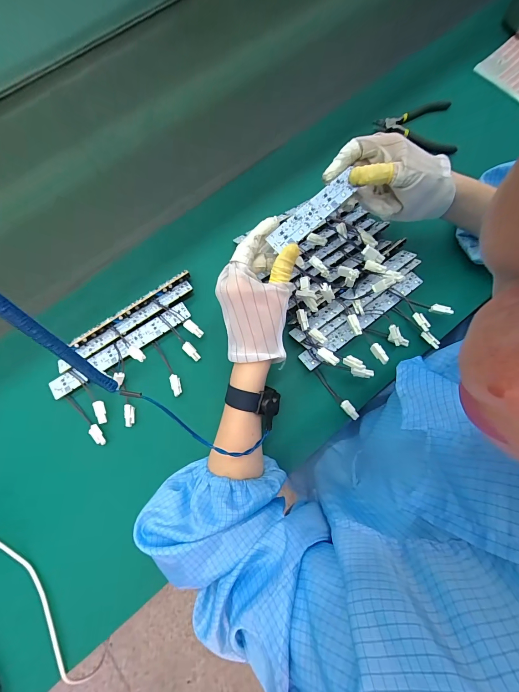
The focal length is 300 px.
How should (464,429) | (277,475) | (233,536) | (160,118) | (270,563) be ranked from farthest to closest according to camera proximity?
(160,118)
(277,475)
(233,536)
(270,563)
(464,429)

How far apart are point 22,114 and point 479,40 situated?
75.7cm

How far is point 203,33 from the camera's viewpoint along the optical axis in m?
0.57

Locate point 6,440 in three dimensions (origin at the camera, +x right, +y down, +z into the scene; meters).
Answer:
(-0.312, 0.117, 0.372)

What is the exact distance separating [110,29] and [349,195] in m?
0.53

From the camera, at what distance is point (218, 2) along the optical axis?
0.57 meters

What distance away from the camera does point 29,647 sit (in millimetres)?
315

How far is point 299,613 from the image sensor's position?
202mm

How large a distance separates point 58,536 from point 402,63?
81.1 centimetres

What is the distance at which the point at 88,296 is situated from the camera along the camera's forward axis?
0.42m

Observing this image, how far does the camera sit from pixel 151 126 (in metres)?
0.51

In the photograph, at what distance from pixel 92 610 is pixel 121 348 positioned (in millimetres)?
287

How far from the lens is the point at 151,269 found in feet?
1.40

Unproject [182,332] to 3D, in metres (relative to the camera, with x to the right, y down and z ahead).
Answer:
(-0.100, -0.018, 0.391)

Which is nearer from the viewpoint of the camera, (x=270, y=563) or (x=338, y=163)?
(x=270, y=563)

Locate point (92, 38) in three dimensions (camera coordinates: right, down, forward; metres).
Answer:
(-0.274, -0.504, 0.492)

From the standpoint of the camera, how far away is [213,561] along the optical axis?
26.4 centimetres

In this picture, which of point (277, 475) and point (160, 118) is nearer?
point (277, 475)

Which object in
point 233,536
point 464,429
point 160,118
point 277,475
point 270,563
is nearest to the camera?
point 464,429

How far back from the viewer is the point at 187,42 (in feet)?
1.82

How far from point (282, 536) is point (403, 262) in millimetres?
349

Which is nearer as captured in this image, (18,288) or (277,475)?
(277,475)

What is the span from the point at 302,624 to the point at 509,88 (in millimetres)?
758
